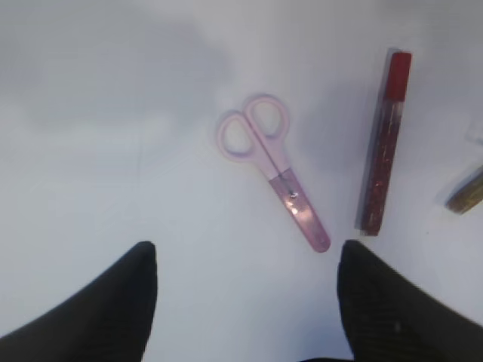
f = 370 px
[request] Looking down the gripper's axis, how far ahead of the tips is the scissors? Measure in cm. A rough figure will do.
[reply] 15
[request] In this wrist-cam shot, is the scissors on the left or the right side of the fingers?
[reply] right
